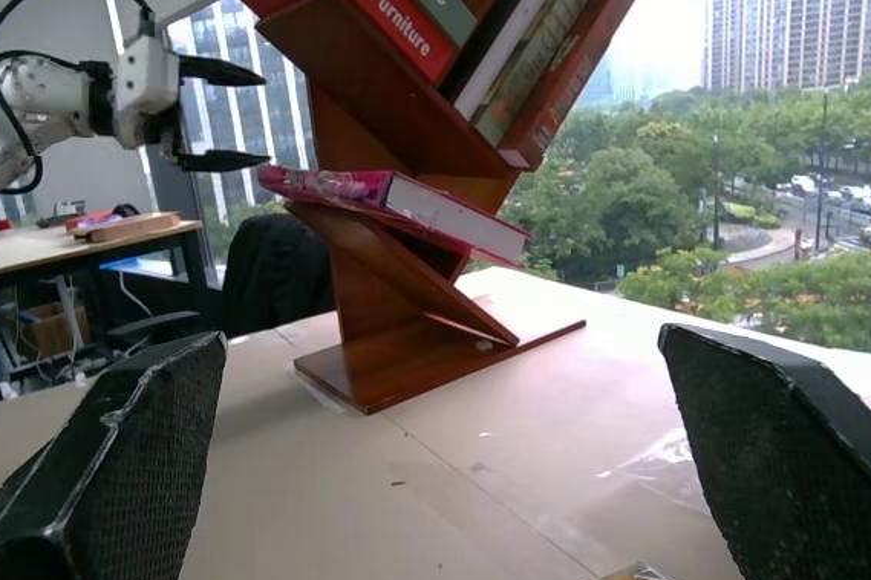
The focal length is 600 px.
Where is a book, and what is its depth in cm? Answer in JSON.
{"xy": [409, 205], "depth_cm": 39.8}
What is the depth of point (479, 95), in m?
0.466
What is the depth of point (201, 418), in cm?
9.0
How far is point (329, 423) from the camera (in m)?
0.487
